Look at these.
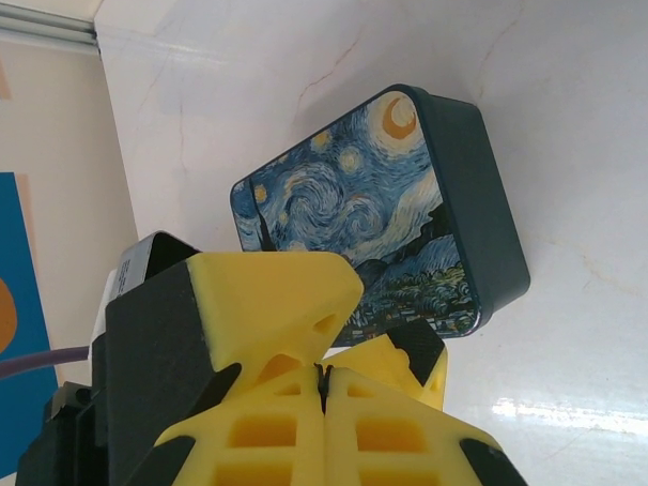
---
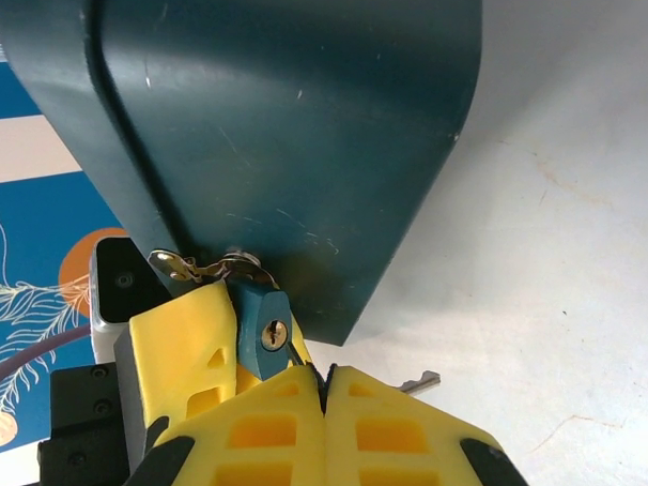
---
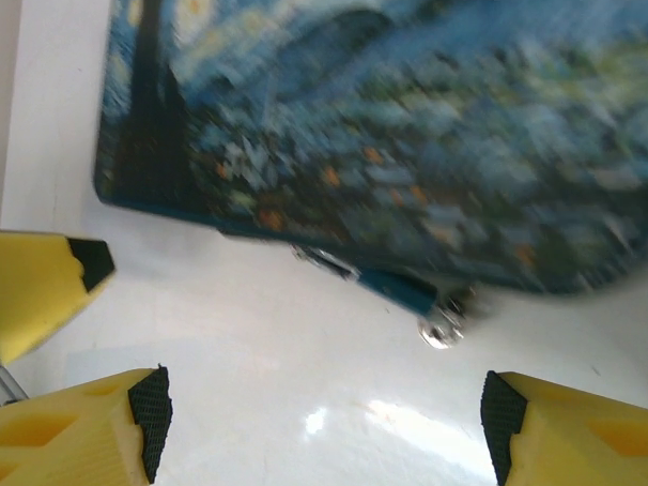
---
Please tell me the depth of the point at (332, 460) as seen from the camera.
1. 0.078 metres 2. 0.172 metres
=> 2. 0.172 metres
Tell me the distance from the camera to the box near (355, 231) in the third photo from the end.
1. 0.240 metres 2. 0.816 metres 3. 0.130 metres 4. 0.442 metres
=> 1. 0.240 metres
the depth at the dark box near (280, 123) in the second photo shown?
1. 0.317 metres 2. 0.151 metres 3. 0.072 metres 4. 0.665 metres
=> 3. 0.072 metres
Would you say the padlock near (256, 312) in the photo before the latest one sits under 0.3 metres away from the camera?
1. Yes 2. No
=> 1. Yes
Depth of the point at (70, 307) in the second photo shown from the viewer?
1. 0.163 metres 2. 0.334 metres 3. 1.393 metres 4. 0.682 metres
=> 4. 0.682 metres
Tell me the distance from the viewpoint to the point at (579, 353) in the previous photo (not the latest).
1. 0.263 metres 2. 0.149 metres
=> 2. 0.149 metres
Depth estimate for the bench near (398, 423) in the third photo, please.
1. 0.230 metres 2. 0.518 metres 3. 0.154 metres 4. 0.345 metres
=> 3. 0.154 metres
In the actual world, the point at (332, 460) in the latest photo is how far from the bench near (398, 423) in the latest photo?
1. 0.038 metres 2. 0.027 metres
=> 1. 0.038 metres
